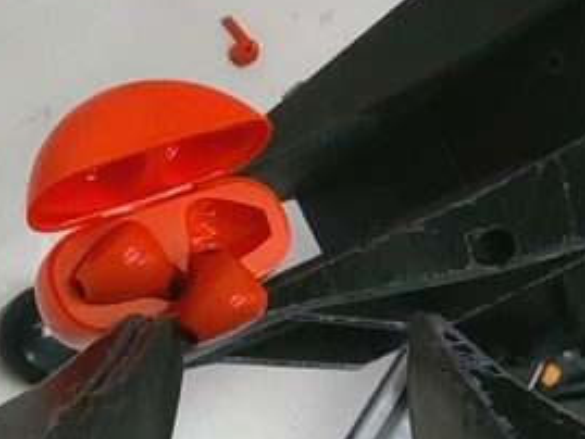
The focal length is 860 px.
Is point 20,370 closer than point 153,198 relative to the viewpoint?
No

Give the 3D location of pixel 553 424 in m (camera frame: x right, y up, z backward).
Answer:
(0.028, -0.022, -0.092)

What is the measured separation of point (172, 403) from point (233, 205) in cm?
3.8

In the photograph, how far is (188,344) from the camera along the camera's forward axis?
159 millimetres

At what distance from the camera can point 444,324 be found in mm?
132

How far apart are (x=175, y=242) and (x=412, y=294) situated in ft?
0.211

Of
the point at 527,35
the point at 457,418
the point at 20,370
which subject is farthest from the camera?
the point at 20,370

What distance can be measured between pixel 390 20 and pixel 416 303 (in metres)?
0.063

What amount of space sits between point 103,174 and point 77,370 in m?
0.044

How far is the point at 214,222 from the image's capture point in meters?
0.160

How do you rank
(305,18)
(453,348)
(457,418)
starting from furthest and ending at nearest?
(305,18), (453,348), (457,418)

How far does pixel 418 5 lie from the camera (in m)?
0.180

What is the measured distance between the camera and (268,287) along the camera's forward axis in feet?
0.568

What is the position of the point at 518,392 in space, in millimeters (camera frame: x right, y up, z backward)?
(27, -21, -103)

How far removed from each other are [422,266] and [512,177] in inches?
1.00

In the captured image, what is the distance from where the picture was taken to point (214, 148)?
156mm

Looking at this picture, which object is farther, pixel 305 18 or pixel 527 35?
pixel 305 18

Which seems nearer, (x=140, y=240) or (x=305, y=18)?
(x=140, y=240)

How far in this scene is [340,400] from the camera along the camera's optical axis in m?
0.472

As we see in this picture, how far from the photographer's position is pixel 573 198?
0.556 feet

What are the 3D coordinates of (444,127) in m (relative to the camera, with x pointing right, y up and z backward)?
(0.036, 0.022, -0.204)

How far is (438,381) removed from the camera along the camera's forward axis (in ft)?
0.368

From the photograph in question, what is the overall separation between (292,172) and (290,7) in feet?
1.209
